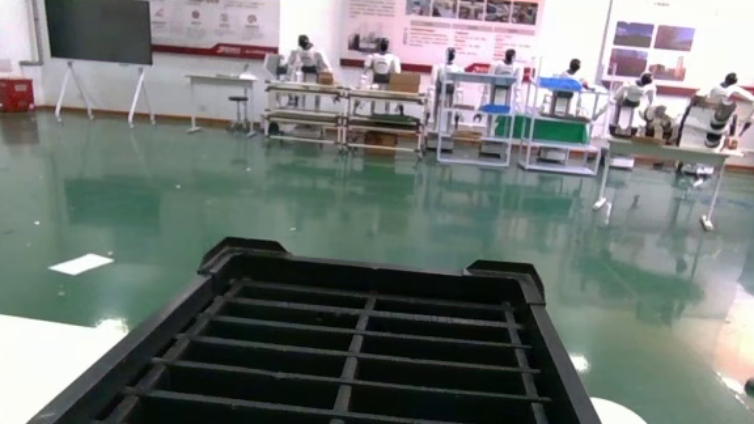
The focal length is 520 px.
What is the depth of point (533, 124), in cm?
550.9
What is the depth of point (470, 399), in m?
0.381
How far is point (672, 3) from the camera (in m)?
5.800
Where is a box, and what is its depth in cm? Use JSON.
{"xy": [16, 96], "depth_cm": 628.9}
